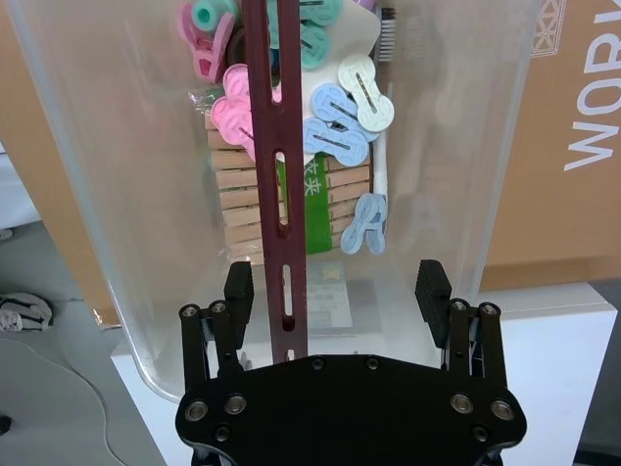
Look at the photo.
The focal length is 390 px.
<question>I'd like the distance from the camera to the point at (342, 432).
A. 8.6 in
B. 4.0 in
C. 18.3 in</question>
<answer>B</answer>
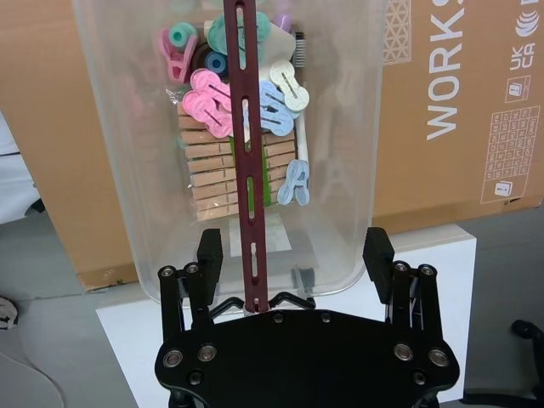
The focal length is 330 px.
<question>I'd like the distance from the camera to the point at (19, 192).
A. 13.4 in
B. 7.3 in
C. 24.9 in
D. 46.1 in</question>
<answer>C</answer>
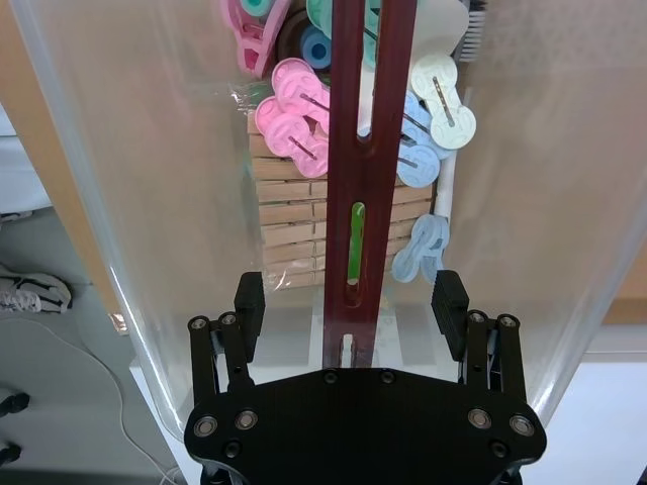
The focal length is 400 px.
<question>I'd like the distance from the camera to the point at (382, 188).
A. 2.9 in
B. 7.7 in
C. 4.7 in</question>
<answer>C</answer>
